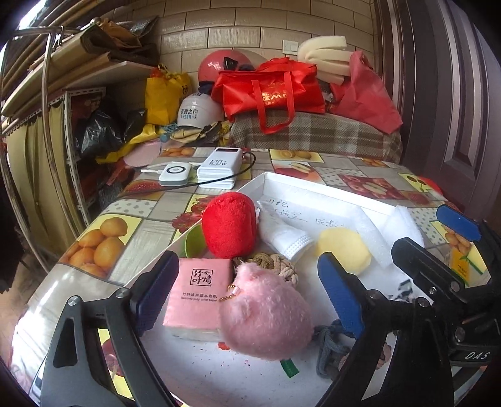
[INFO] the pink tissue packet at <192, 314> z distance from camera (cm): 11.7
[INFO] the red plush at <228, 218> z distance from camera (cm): 16.6
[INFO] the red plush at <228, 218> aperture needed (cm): 5.1
